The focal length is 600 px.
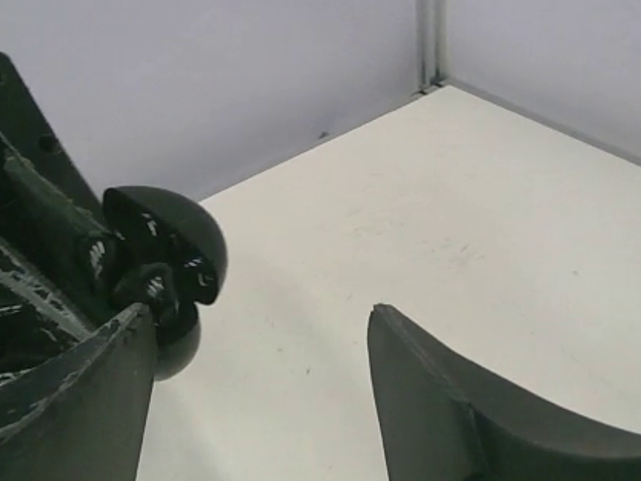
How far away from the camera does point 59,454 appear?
0.079m

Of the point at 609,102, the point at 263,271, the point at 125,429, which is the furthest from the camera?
the point at 609,102

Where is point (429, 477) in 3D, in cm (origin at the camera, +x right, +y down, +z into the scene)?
(1.8, 4.0, 10.1)

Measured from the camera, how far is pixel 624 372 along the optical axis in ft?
1.537

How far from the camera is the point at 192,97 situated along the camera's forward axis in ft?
2.368

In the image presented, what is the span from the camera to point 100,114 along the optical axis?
0.665m

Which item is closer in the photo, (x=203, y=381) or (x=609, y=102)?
(x=203, y=381)

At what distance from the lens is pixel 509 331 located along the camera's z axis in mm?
510

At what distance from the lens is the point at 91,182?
0.702m

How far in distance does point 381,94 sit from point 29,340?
0.771 meters

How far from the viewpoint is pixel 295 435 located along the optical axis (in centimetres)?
45.5

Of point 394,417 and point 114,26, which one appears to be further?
point 114,26

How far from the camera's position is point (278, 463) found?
438mm

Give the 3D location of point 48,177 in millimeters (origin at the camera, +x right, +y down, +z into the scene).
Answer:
(-92, -21, 194)

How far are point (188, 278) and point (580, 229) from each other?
0.523 m

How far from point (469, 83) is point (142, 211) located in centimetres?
77.7

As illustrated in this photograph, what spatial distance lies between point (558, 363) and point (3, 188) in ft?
1.381

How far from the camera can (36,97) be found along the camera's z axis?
61.7cm

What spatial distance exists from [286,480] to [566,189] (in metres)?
0.418

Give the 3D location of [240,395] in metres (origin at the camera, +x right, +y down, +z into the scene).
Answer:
(-0.066, 0.128, 0.487)

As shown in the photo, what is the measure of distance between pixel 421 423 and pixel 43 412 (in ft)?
0.204

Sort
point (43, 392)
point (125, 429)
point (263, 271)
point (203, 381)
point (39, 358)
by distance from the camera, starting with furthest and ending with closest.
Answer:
1. point (263, 271)
2. point (203, 381)
3. point (39, 358)
4. point (125, 429)
5. point (43, 392)

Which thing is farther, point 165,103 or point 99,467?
point 165,103
